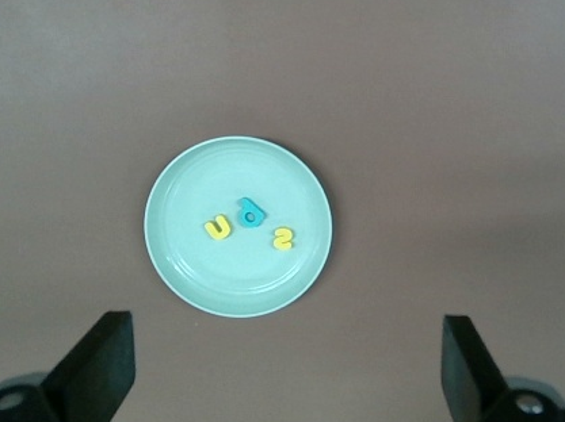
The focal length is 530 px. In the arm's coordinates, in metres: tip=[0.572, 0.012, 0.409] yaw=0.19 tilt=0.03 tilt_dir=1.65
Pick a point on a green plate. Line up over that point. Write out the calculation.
Green plate: at (203, 276)
Going straight down, the gripper lands at: (312, 158)
Error right in the image: about -0.122 m
Error up in the image: about -0.130 m
Image right, in the arm's axes = (cos(yaw), sin(yaw)) = (cos(0.19), sin(0.19)) = (0.982, 0.189)
Image up, in the arm's axes = (-sin(yaw), cos(yaw)) = (-0.189, 0.982)
Move = error right * image right + error up * image up = -0.122 * (0.982, 0.189) + (-0.130) * (-0.189, 0.982) = (-0.095, -0.151) m
New position = tip + move = (0.572, 0.012) + (-0.095, -0.151) = (0.477, -0.139) m
Length of the move = sqrt((-0.095)^2 + (-0.151)^2) = 0.178 m
Lined up before the move (within 0.02 m)? 0.178 >= 0.02, so no
